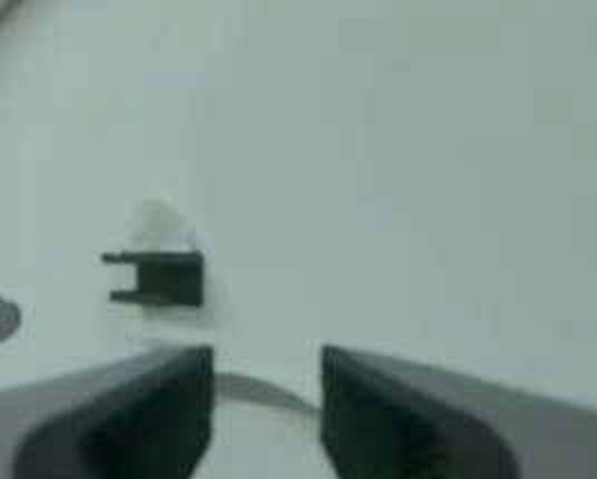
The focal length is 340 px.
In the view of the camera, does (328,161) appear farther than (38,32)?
No

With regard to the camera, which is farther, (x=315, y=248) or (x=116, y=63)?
(x=116, y=63)

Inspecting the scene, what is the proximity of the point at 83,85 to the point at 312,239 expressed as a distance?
0.82 m

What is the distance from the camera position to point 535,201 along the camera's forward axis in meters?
0.40

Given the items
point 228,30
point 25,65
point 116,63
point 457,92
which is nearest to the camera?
point 457,92

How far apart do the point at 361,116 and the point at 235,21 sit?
14.28 inches

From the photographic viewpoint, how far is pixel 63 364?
720mm

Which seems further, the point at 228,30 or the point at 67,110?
the point at 67,110

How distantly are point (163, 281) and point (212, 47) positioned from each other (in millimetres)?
487

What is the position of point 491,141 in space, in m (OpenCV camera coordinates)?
(0.266, -0.126, 0.419)

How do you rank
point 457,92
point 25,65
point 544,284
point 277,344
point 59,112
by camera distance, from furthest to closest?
1. point 25,65
2. point 59,112
3. point 277,344
4. point 457,92
5. point 544,284

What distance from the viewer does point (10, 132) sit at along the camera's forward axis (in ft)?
3.19

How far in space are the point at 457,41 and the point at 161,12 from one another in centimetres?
70.3

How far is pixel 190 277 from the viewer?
0.58 m

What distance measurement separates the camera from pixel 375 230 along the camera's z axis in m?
0.47

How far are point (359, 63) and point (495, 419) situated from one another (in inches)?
21.29

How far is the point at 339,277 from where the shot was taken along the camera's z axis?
1.600ft

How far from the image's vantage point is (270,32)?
1.832 ft

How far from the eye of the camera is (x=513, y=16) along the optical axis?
0.40 m

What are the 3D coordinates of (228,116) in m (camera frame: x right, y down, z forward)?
(-0.128, -0.225, 0.578)

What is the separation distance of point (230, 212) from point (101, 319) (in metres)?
0.41

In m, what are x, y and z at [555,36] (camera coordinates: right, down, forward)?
(0.392, -0.280, 0.382)

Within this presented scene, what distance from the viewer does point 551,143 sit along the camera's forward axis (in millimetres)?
389
